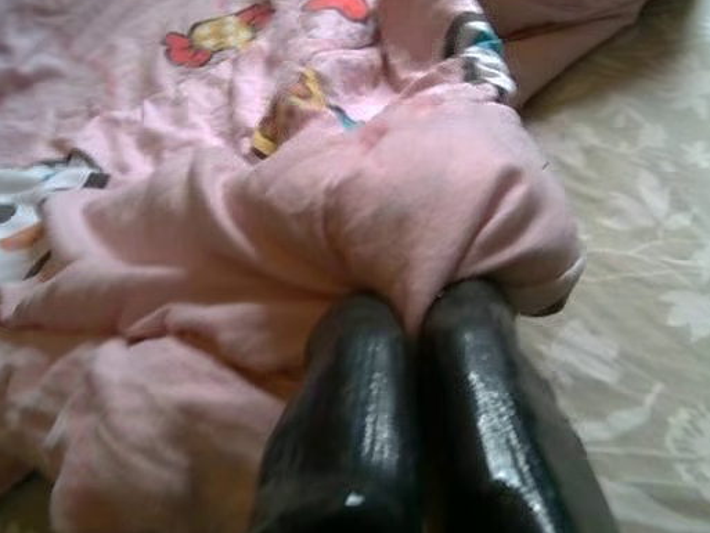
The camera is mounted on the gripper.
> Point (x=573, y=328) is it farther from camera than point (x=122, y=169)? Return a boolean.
False
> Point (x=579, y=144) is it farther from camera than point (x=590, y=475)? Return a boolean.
True
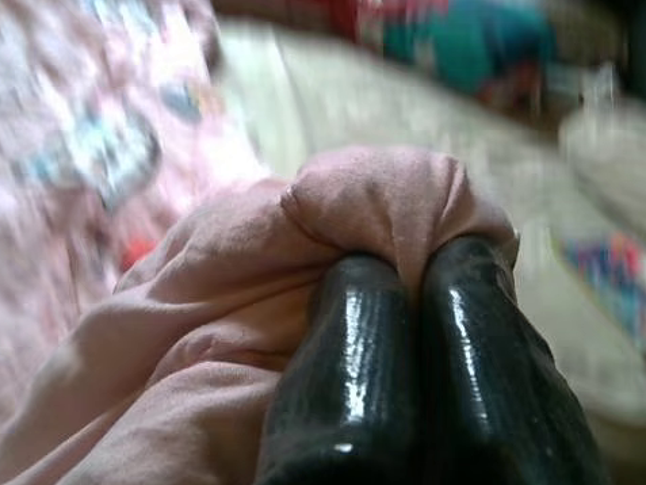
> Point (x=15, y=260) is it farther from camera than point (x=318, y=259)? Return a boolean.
True
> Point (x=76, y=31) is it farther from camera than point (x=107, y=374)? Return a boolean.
True
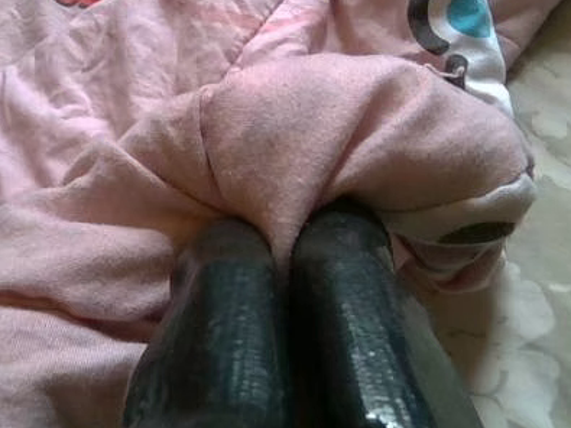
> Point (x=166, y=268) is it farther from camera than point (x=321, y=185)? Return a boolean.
True
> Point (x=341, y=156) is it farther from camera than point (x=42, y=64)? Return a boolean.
False
